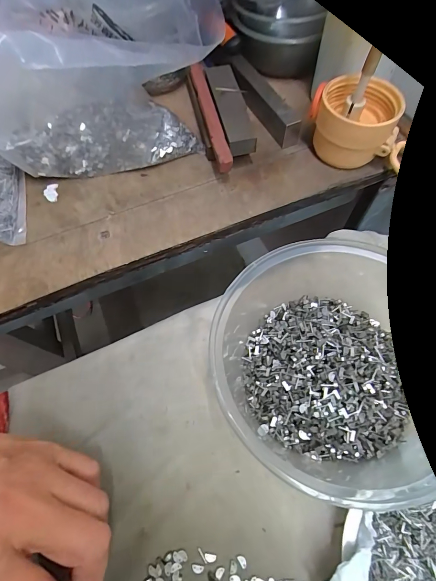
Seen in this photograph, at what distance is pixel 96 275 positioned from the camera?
253mm

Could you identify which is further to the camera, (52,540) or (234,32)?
(234,32)

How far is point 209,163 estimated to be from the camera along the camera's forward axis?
0.30 meters

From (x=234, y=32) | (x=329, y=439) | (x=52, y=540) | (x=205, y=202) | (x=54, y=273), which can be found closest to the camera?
(x=52, y=540)

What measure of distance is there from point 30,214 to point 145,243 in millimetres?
107

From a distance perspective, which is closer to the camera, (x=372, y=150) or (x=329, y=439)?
(x=329, y=439)

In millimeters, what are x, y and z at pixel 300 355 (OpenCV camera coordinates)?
(53, 42, 210)

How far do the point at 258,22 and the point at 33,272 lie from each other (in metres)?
0.30

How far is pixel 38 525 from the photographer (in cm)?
15.1

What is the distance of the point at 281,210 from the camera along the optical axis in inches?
10.99

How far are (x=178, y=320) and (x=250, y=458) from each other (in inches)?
4.53

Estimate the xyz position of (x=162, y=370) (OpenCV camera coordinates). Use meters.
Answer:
(-0.041, 0.059, 0.242)

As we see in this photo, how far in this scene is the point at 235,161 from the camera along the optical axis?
0.29m

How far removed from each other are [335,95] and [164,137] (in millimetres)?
152

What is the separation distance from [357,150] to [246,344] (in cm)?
18.6

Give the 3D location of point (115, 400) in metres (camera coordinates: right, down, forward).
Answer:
(-0.072, 0.078, 0.230)

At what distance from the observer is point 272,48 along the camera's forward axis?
0.31 metres

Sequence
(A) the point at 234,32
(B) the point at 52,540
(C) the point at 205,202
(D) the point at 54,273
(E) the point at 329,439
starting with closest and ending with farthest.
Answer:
(B) the point at 52,540 < (E) the point at 329,439 < (D) the point at 54,273 < (C) the point at 205,202 < (A) the point at 234,32

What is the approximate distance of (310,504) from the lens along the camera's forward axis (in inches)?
7.84

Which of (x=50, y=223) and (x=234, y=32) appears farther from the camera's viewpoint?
(x=234, y=32)

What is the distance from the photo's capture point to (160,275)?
0.32m

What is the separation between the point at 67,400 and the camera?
0.23 metres

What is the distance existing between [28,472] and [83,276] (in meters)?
0.13
